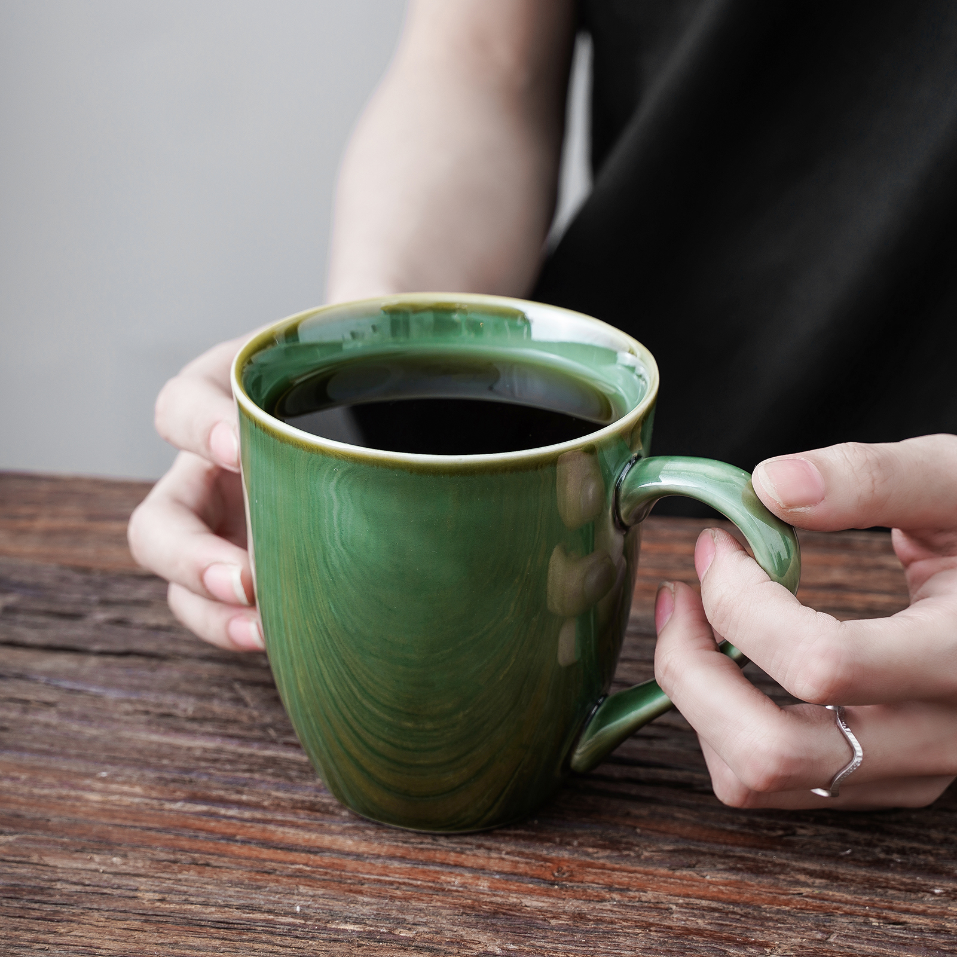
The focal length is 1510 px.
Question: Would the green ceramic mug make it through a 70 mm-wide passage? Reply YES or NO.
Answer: NO

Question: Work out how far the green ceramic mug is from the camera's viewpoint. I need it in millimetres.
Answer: 297 mm

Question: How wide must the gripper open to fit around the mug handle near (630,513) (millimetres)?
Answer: 39 mm

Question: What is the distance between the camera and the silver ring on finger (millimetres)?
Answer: 323 mm

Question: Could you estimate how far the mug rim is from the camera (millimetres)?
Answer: 288 mm

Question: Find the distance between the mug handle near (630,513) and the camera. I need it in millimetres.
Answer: 315 mm

